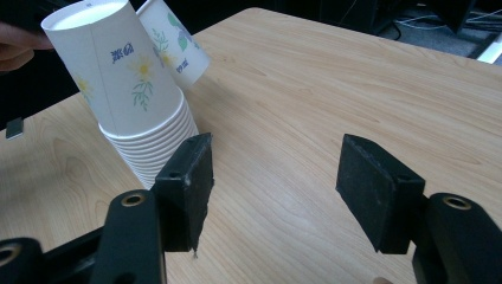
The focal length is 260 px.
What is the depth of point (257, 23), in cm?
53.5
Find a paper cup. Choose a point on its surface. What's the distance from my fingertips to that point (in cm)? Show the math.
Where the fingertips would meet: at (270, 156), depth ≈ 11.2 cm
Paper cup: at (105, 47), depth ≈ 15.3 cm
Ahead = object depth − fingertip depth = 15.3 − 11.2 = 4.1 cm
Right of the fingertips ≈ -9.5 cm
Down from the fingertips ≈ -6.3 cm
Distance = √(ahead² + right² + down²) = √(4.1² + (-9.5)² + (-6.3)²) = 12.1 cm
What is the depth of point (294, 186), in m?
0.252
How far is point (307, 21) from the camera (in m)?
0.507
